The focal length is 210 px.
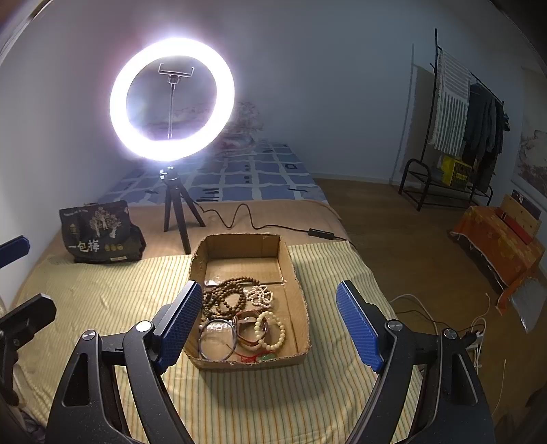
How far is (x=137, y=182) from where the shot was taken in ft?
2.821

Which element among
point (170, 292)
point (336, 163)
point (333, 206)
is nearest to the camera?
point (170, 292)

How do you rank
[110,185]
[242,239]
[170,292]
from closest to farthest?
1. [170,292]
2. [242,239]
3. [110,185]

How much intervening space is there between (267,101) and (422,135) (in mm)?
1569

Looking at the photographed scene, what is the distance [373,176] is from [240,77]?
4.910 feet

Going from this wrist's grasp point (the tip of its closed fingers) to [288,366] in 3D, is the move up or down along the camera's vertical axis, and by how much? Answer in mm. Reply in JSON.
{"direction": "down", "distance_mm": 169}

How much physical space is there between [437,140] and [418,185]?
726mm

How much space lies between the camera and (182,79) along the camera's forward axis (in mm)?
308

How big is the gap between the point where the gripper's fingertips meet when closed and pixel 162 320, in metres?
0.071

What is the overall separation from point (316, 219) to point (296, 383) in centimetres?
46.3

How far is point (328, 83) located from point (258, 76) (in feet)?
1.840

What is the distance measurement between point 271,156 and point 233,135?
268 millimetres

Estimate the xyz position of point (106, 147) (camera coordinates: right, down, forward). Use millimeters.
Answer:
(-796, -388, 743)

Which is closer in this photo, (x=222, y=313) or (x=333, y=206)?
(x=222, y=313)

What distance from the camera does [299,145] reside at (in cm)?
165.5

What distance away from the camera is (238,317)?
31.9 centimetres

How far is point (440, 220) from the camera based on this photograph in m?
1.334

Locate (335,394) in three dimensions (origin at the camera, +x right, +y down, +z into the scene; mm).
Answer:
(95, 242, 221)

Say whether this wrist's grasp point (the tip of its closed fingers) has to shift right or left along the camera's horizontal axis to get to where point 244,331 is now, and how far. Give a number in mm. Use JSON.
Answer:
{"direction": "left", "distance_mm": 41}

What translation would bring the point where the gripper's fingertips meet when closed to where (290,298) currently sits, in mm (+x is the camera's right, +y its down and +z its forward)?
(36, 87, 220)

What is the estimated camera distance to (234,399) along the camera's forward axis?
0.216 m

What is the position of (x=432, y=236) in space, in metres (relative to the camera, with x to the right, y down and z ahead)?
(1.140, 0.068, 1.143)

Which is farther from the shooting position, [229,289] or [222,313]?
[229,289]

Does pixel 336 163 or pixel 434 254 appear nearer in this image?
pixel 434 254

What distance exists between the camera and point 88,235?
0.369 m

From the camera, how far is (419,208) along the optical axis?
1.423 m

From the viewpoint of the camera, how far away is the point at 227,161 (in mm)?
1101
